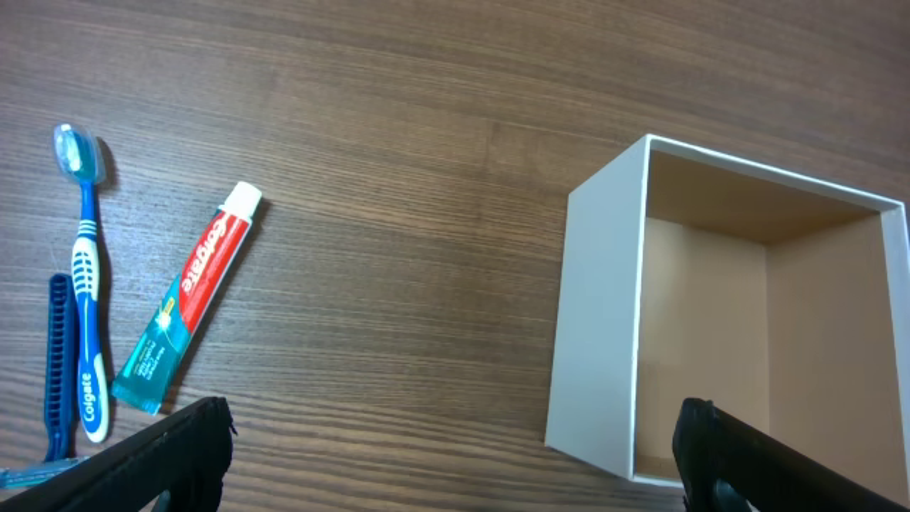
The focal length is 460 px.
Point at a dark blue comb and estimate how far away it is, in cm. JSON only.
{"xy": [59, 361], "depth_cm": 25.7}
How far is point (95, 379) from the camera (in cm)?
25.9
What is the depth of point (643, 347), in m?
0.342
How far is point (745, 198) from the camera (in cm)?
31.1
